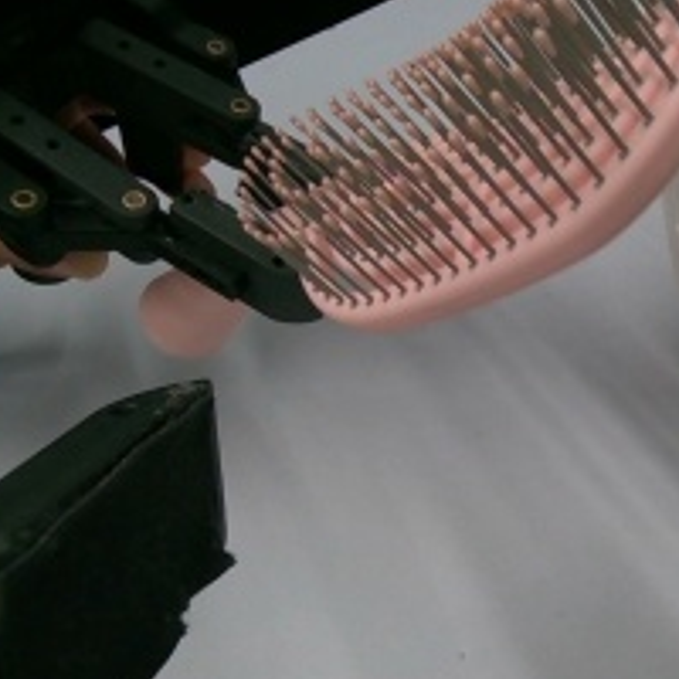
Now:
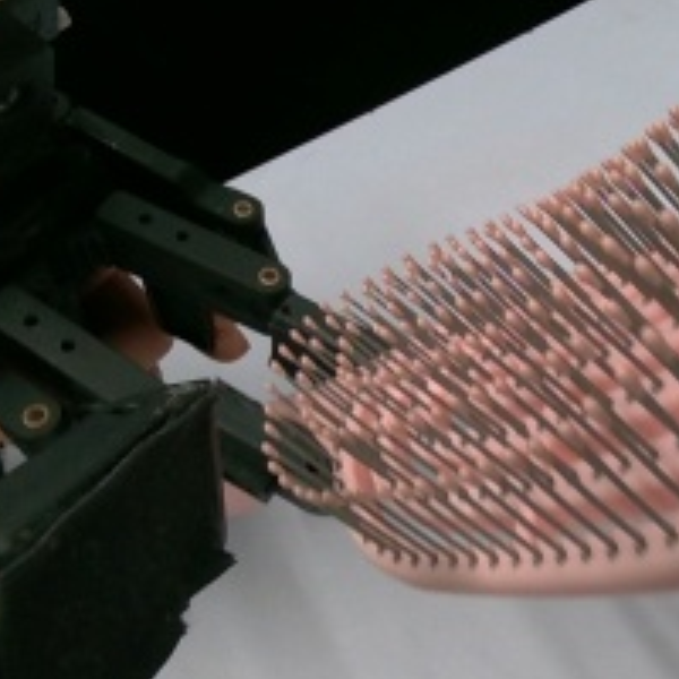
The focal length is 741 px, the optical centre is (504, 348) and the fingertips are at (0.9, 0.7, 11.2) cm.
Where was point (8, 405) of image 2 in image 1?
out of view
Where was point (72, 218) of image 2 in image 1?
[55, 38]
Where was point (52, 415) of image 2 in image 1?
[39, 200]
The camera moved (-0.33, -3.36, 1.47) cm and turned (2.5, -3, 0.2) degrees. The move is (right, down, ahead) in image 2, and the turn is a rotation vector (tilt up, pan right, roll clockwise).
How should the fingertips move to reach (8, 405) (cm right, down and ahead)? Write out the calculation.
In image 1: out of view, so can't triangulate
Depth by eye ≈ 14.8 cm
Right of the camera = (x - centre x) × depth / focal length = (8 - 504) × 14.8 / 741 = -9.9 cm
Down from the camera = (y - centre y) × depth / focal length = (405 - 348) × 14.8 / 741 = 1.1 cm
From the fingertips = (right, down, depth) - fingertips = (-9.9, 1.1, 14.8) - (0.9, 0.7, 11.2) = (-10.8, 0.4, 3.6) cm
Between the fingers? no
